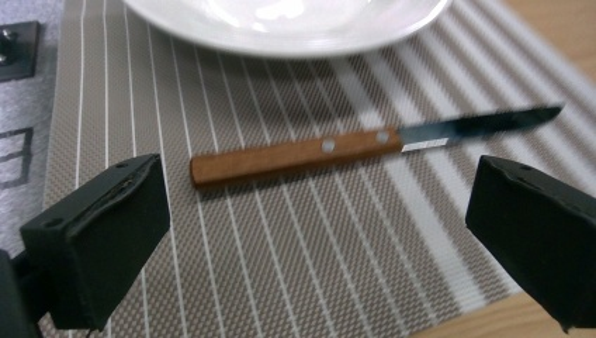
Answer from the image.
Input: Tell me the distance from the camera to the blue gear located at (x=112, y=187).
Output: Blue gear not found.
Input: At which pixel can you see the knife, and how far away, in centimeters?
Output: (x=295, y=154), 13.8 cm
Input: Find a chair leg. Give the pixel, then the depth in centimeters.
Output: Not in view.
